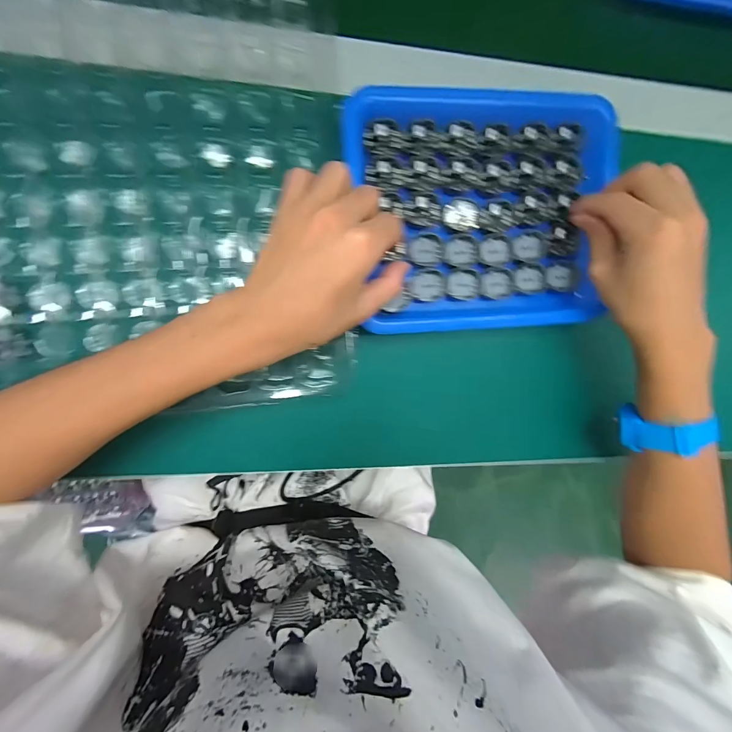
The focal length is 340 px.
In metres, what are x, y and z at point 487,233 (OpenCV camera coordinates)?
(0.098, -0.107, 0.276)

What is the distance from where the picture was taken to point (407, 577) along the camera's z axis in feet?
0.886

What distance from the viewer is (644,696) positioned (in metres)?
0.204

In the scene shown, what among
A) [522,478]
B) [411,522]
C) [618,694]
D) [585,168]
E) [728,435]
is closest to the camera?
[618,694]

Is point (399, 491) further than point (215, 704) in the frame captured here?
Yes

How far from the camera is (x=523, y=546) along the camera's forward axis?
1133mm

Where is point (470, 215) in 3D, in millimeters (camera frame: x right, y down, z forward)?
(83, -119, 272)

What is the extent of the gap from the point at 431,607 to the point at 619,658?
0.121 meters

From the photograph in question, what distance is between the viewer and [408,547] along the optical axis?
0.967 feet

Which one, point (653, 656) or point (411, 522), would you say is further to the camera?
point (411, 522)

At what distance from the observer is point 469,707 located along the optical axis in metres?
0.177

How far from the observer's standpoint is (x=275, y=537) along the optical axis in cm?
31.3

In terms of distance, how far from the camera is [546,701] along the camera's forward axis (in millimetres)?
193

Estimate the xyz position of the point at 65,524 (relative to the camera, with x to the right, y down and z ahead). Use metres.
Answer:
(-0.207, 0.109, 0.237)

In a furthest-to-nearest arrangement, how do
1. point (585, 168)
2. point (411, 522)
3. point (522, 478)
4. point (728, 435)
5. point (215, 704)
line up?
1. point (522, 478)
2. point (728, 435)
3. point (411, 522)
4. point (585, 168)
5. point (215, 704)

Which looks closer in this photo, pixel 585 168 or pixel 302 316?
pixel 302 316

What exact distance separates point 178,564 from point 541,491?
1.132 meters

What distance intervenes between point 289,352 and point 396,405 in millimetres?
162

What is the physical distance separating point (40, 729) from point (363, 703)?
0.161 meters

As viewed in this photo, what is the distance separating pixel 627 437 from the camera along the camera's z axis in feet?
0.899

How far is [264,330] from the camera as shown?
197 millimetres

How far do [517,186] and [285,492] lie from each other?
1.212 feet

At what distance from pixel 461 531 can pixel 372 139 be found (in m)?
1.091
